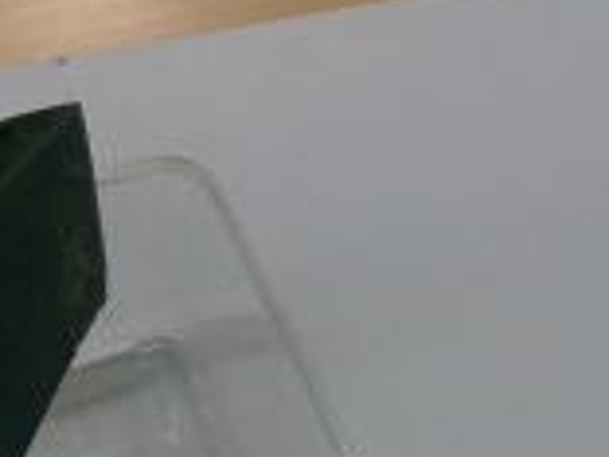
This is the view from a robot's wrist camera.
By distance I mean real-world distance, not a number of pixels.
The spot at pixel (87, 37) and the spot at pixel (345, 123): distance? A straight line from the spot at pixel (87, 37) to the spot at pixel (345, 123) would be 11.6 cm long.
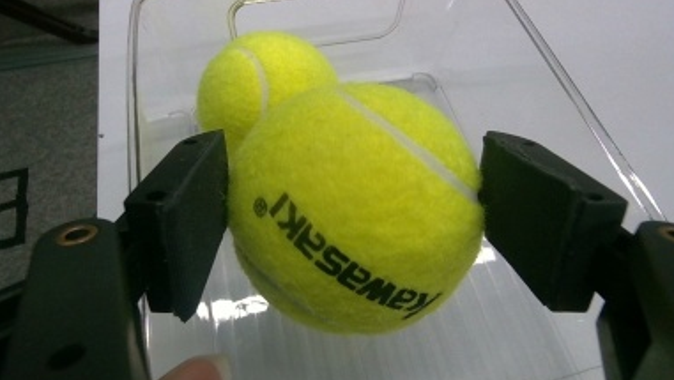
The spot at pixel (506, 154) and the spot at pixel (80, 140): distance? A straight line from the spot at pixel (506, 154) to the spot at pixel (80, 140) would be 114.1 cm long.
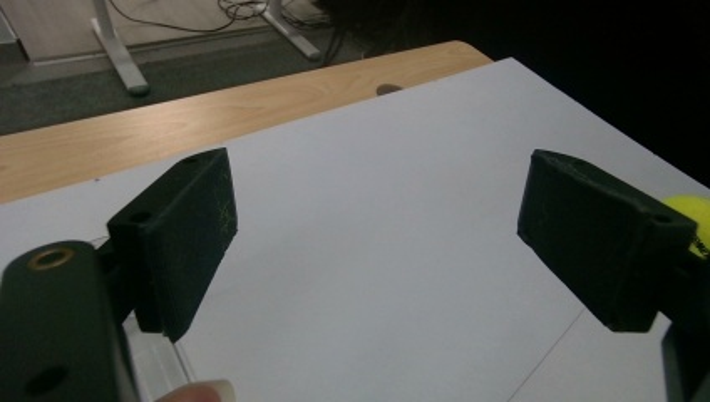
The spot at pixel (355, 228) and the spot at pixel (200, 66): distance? A straight line from the spot at pixel (355, 228) to the spot at pixel (200, 66) would be 151.0 cm long.
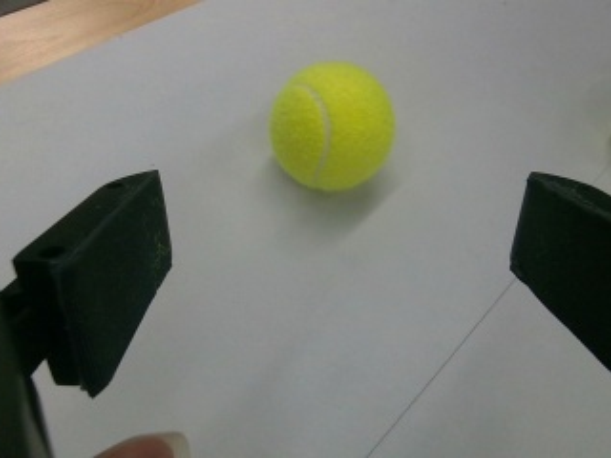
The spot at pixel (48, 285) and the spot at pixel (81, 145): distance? A straight line from the spot at pixel (48, 285) to the spot at pixel (81, 145) would be 20.2 cm long.
